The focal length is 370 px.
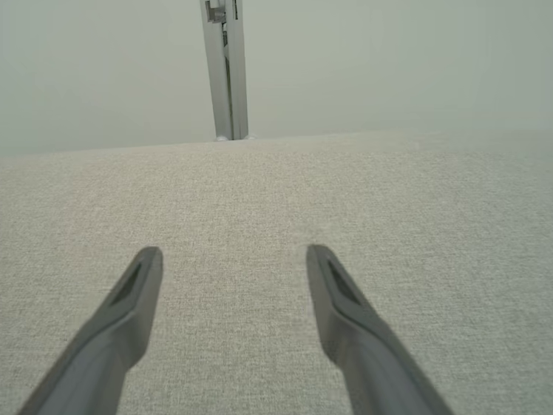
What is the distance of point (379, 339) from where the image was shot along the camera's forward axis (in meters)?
0.08

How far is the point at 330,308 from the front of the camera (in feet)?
0.28

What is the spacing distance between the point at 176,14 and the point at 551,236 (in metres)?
0.68

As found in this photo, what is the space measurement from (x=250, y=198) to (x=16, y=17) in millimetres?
706

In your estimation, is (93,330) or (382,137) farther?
(382,137)

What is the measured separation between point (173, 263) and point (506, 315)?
8.17 inches

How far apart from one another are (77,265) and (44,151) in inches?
28.15

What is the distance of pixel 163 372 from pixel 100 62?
28.53 inches

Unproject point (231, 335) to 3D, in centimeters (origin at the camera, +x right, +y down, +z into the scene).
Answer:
(-2.6, 7.4, 20.6)

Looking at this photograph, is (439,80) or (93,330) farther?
(439,80)

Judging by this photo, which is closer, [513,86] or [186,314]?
[186,314]

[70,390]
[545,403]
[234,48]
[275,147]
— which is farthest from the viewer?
[234,48]

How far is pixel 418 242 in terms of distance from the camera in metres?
0.28

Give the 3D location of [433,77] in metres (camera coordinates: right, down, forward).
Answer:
(0.298, -0.249, 0.761)

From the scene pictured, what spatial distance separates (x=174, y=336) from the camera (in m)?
0.20

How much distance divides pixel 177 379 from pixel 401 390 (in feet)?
0.49

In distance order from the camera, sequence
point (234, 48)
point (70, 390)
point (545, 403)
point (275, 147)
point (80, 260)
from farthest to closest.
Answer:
point (234, 48) > point (275, 147) > point (80, 260) > point (545, 403) > point (70, 390)

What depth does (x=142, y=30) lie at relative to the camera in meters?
0.69

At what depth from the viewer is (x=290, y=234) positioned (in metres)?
0.28

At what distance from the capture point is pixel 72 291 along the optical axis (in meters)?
0.23

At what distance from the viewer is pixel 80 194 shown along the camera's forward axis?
338mm

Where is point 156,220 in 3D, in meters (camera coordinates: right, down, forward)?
(-0.100, 0.011, 0.296)

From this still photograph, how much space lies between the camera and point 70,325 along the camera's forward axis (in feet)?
0.68
